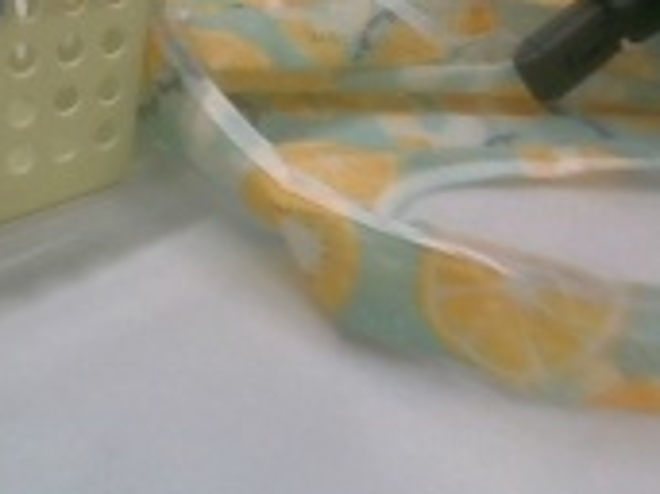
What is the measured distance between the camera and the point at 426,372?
22.7cm

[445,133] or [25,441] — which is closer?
[25,441]

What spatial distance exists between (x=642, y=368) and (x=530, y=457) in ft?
0.141

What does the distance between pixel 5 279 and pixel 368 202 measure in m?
0.122

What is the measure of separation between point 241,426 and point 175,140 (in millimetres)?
107

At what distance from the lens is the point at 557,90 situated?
358 mm

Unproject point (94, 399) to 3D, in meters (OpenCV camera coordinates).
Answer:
(-0.056, 0.036, 0.195)

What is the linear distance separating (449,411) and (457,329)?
22 millimetres

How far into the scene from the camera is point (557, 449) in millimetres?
213

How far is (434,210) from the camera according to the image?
294 mm

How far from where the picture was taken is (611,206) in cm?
32.1

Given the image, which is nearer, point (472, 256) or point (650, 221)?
point (472, 256)

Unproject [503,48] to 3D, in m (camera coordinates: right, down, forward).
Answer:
(0.074, -0.087, 0.373)

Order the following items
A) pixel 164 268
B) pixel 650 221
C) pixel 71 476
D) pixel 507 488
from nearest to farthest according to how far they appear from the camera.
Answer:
1. pixel 71 476
2. pixel 507 488
3. pixel 164 268
4. pixel 650 221

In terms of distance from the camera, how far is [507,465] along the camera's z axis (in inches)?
8.07

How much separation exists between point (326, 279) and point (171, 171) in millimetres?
85

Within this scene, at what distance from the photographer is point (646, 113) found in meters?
0.384

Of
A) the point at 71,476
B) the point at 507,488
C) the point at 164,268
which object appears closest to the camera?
the point at 71,476

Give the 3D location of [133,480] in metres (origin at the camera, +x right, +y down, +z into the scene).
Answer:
(-0.043, 0.050, 0.179)

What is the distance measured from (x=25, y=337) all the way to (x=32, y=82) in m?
0.070

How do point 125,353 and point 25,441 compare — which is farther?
point 125,353

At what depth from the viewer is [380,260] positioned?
0.737ft

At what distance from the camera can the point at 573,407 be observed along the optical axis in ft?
0.743
